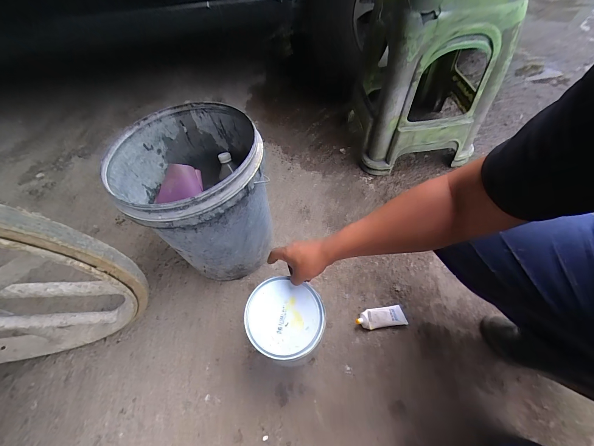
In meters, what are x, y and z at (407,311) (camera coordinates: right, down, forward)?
(0.287, 0.231, 0.666)

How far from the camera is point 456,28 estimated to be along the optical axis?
2.002ft

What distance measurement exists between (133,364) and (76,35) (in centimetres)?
138.3

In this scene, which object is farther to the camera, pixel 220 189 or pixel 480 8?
pixel 480 8

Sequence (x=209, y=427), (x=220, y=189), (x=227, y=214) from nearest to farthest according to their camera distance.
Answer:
(x=220, y=189) → (x=227, y=214) → (x=209, y=427)

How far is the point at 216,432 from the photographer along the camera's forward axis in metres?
0.554

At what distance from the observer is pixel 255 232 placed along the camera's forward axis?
633mm

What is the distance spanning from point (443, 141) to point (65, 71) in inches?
67.35

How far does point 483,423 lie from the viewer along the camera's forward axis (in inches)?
21.01

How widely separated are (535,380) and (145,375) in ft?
2.996

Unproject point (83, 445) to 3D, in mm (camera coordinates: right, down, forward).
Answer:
(-464, 483, 557)

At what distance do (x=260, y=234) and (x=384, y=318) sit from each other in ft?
1.244

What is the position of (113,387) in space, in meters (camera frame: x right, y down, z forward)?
(-0.440, 0.394, 0.615)

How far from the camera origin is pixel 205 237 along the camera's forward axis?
53.1cm

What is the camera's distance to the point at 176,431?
55.9 centimetres

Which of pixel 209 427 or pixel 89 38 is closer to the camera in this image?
pixel 209 427

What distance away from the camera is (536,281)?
39.6 centimetres

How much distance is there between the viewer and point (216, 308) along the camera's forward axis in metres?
0.705

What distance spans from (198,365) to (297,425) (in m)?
0.268

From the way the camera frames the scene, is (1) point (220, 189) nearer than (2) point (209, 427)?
Yes

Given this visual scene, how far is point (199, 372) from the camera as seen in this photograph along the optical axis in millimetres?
617

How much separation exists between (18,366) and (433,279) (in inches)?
44.44

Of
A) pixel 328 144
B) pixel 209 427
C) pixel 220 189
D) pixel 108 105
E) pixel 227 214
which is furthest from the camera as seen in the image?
pixel 108 105
